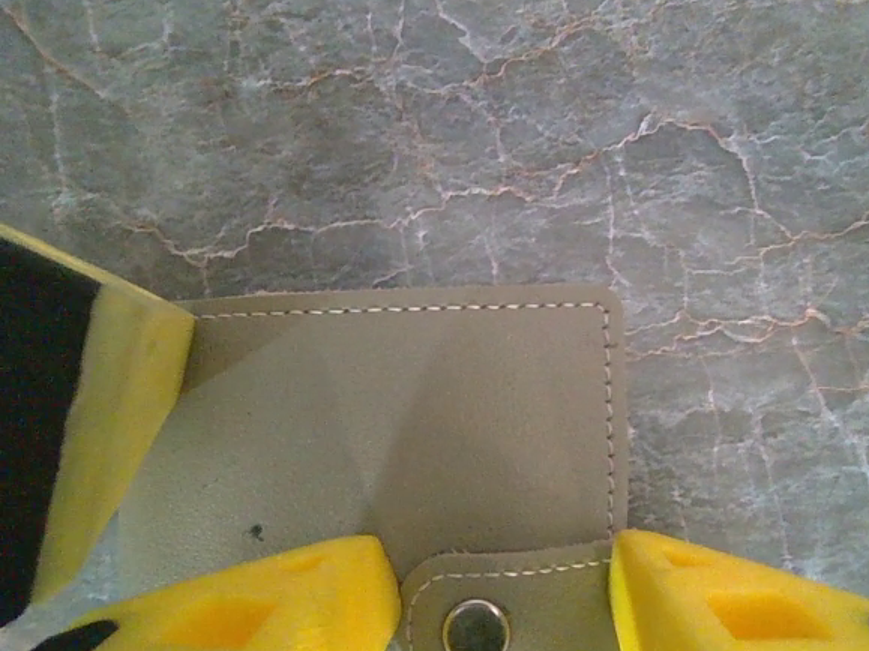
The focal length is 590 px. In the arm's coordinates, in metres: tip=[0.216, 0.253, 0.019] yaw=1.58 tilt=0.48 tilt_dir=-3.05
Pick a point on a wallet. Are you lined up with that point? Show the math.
Wallet: at (404, 417)
Where the gripper would land: (488, 556)
Error right in the picture: about -0.013 m
Error up in the picture: about 0.022 m
Picture right, in the arm's axes = (cos(yaw), sin(yaw)) = (cos(1.58), sin(1.58)) = (-0.009, 1.000)
Picture up, in the arm's axes = (-sin(yaw), cos(yaw)) = (-1.000, -0.009)
Move = error right * picture right + error up * picture up = -0.013 * (-0.009, 1.000) + 0.022 * (-1.000, -0.009) = (-0.022, -0.013) m
Target = tip + move = (0.216, 0.253) + (-0.022, -0.013) = (0.194, 0.240) m
Length of the move = sqrt((-0.022)^2 + (-0.013)^2) = 0.026 m
Lined up (within 0.02 m)? 0.026 >= 0.02, so no
